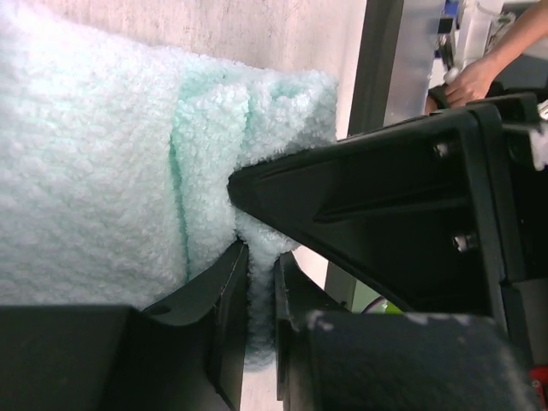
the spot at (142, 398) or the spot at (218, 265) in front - The spot at (142, 398).
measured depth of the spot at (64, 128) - 0.082 m.
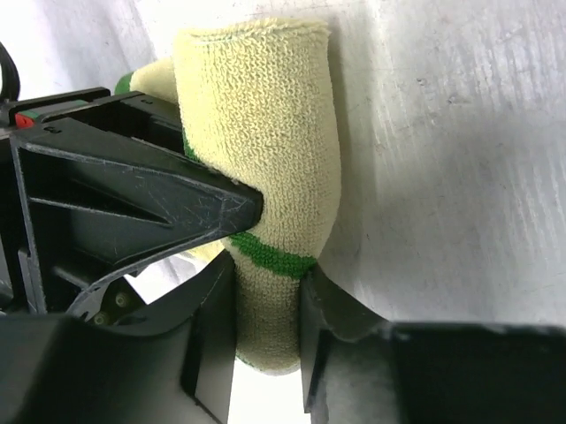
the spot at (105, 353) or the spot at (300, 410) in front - The spot at (105, 353).
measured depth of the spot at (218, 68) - 0.103 m.
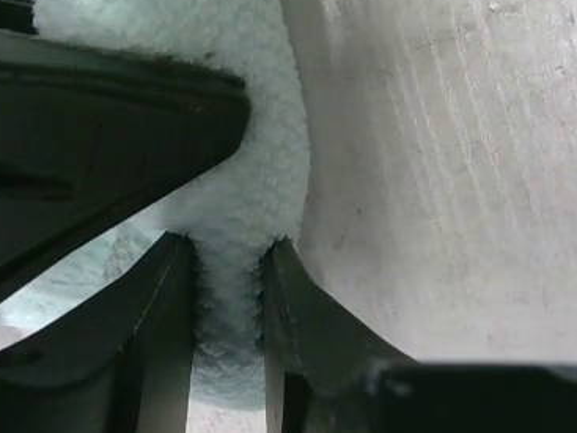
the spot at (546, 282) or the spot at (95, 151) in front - The spot at (95, 151).
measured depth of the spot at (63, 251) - 0.111 m.
